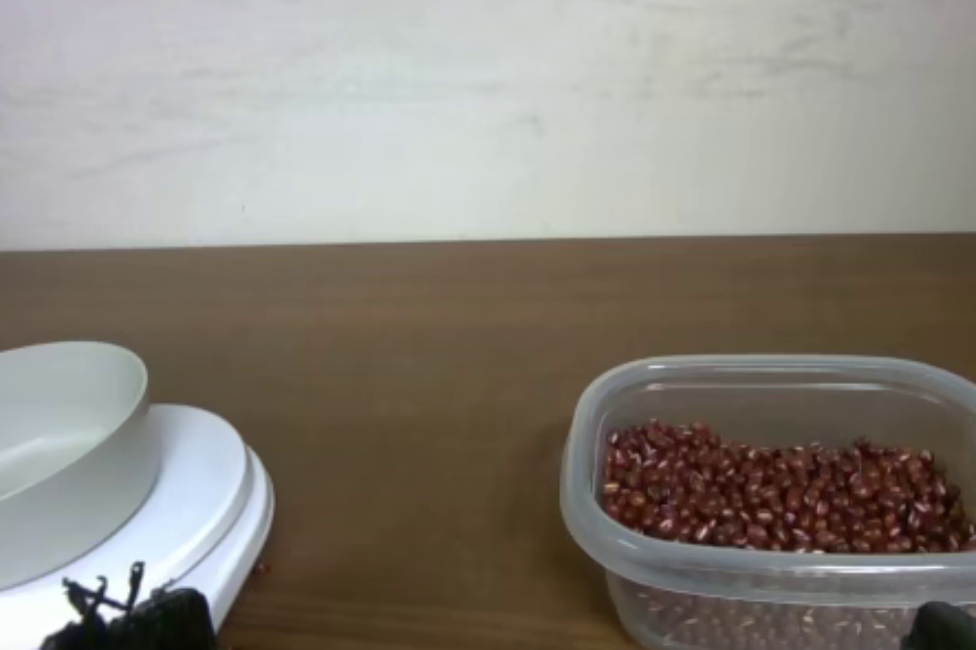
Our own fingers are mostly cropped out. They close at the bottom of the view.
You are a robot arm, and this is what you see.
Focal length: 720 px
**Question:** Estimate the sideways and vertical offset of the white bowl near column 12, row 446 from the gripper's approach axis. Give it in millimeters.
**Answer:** 255 millimeters left and 95 millimeters down

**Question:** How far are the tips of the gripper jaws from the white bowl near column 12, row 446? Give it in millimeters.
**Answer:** 341 millimeters

